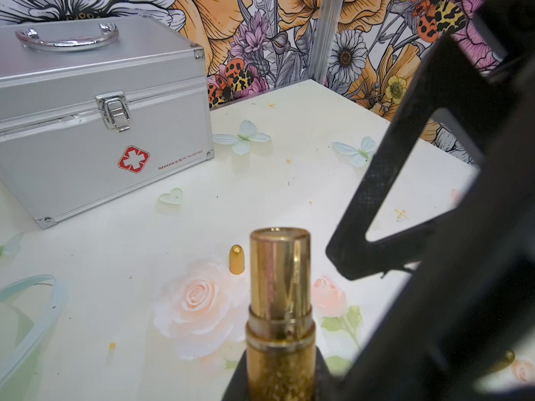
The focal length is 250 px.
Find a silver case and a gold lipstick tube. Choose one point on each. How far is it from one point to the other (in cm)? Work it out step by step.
Silver case: at (23, 109), depth: about 24.6 cm
Gold lipstick tube: at (274, 393), depth: about 6.5 cm
Gap in the image plane: about 28.7 cm
Depth gap = 24.6 - 6.5 = 18.1 cm
Distance = sqrt(gap in the image plane^2 + depth gap^2) = sqrt(28.7^2 + 18.1^2) = 33.9 cm
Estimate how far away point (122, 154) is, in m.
0.337
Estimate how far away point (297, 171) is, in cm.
45.7
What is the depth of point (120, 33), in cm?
33.2
